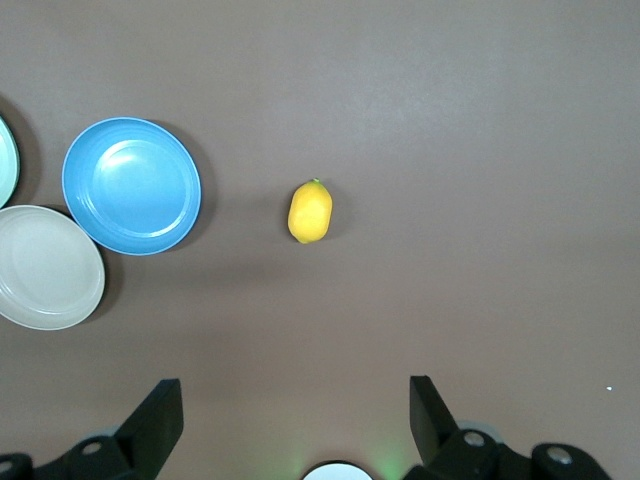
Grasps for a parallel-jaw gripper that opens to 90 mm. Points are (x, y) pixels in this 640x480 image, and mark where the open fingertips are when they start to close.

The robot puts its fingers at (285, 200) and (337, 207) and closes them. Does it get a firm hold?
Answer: Yes

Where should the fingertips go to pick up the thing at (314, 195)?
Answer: [[283, 206], [337, 216]]

